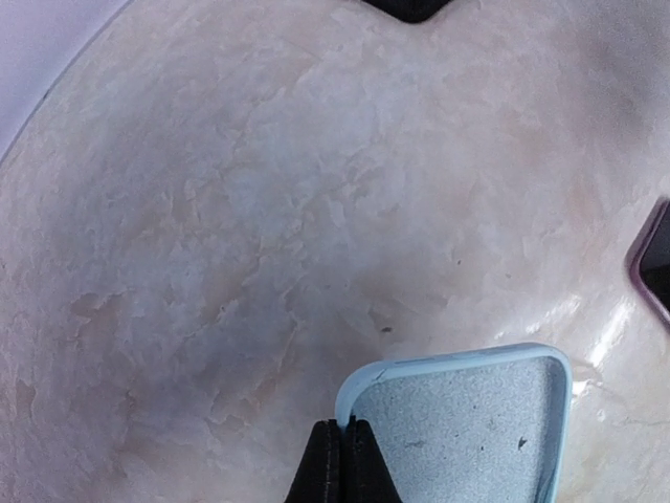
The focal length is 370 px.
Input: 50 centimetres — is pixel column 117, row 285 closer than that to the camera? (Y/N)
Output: Y
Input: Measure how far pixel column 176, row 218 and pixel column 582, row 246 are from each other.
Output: 23.5 centimetres
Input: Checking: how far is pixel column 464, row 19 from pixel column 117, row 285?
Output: 28.8 centimetres
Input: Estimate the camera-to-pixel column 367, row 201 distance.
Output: 19.3 centimetres
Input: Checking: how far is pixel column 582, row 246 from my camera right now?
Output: 17.3 centimetres
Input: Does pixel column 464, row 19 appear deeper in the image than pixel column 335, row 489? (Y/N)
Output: Y
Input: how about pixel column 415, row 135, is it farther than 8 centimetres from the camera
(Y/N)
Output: Y
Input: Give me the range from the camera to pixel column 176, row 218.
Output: 20.7 centimetres
